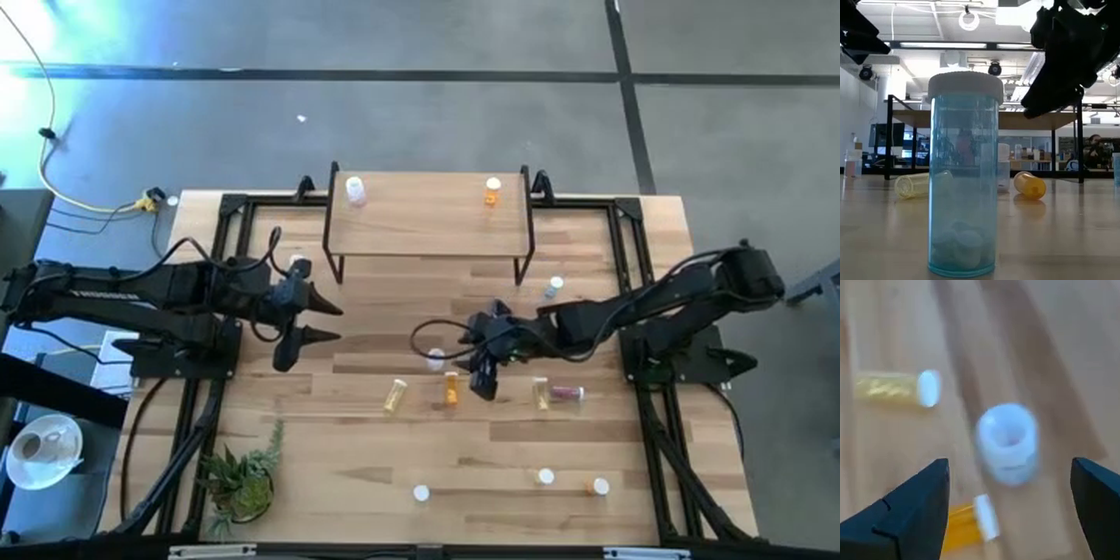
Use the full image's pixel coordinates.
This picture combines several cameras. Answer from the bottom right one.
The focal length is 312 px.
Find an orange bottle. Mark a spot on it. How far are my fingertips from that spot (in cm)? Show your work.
Where the fingertips would meet: pixel (1015, 469), depth ≈ 10.9 cm
Orange bottle: pixel (966, 523), depth ≈ 20.2 cm
Ahead = object depth - fingertip depth = 20.2 - 10.9 = 9.3 cm
Right of the fingertips ≈ -2.3 cm
Down from the fingertips ≈ 5.1 cm
Straight-line distance = √(ahead² + right² + down²) = √(9.3² + (-2.3)² + 5.1²) = 10.9 cm
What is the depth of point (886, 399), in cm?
25.5
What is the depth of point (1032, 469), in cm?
21.4
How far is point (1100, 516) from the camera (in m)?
0.084
